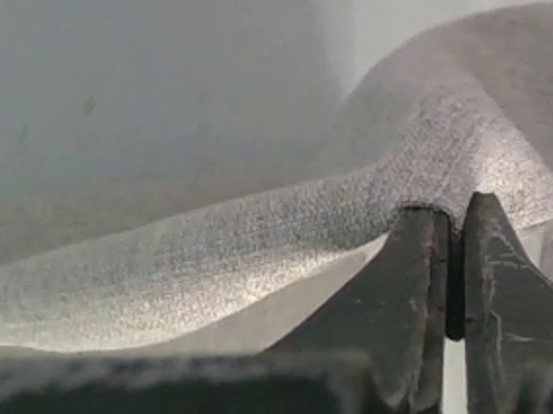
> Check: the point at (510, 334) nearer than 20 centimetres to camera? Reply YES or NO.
YES
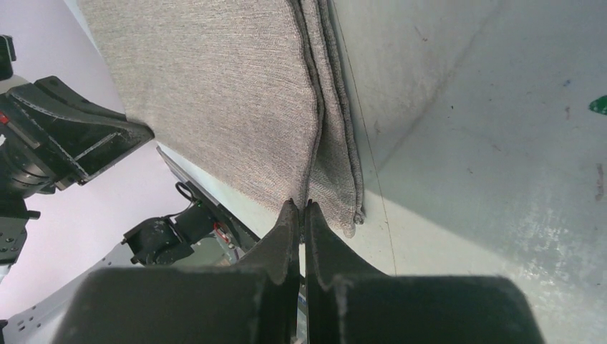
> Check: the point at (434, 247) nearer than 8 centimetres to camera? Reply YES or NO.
NO
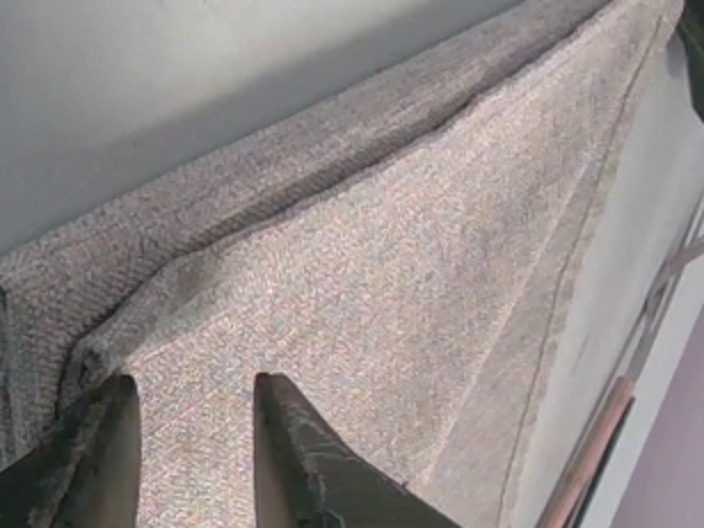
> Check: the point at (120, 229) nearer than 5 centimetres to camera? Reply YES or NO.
NO
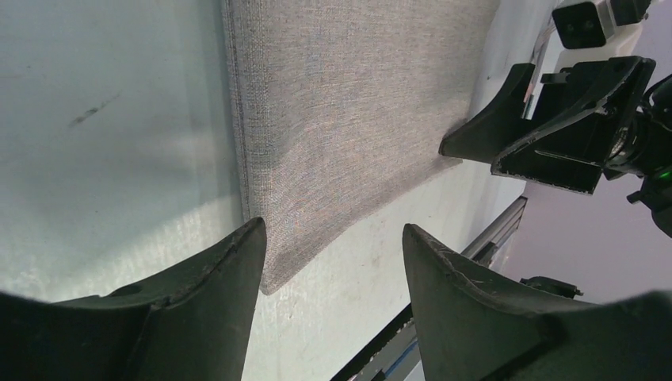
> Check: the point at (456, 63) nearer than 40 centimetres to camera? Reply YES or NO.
YES
